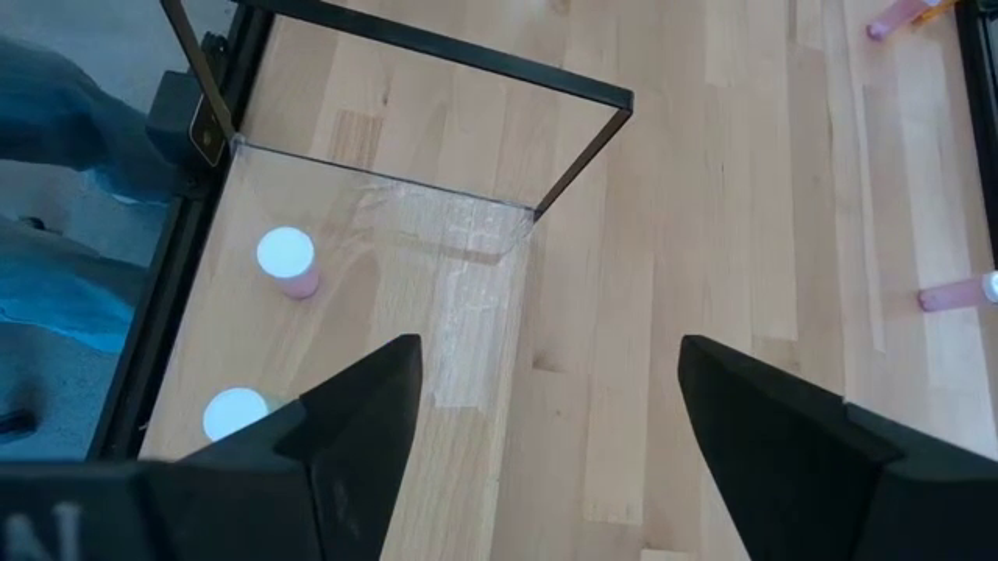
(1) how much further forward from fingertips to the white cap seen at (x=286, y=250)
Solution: Roughly 14.1 centimeters.
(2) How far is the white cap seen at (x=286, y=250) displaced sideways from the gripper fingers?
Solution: Left 11.5 centimeters.
